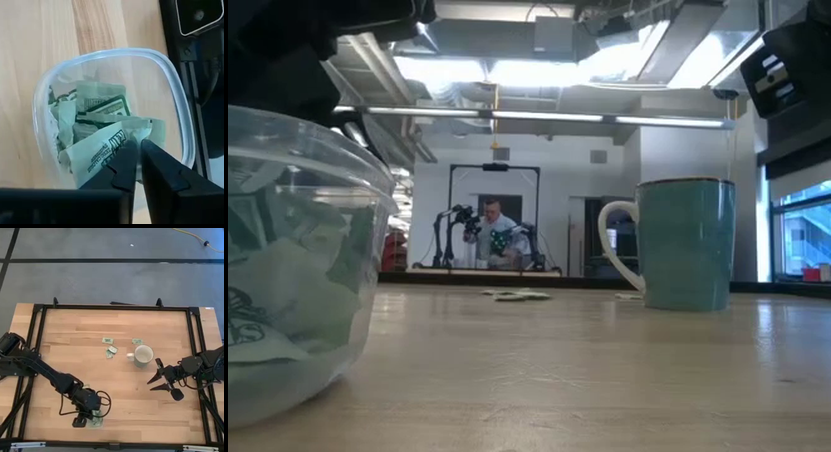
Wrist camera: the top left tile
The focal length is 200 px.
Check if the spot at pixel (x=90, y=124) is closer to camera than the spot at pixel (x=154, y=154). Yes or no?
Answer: no
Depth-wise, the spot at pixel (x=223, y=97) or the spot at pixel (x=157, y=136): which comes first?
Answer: the spot at pixel (x=157, y=136)
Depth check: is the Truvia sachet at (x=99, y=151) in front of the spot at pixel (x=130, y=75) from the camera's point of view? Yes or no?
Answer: yes
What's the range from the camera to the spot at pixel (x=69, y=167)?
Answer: 9.8 cm
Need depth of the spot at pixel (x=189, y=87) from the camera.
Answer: 20.7 cm
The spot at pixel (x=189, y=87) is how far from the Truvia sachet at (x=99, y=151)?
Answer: 14.5 cm
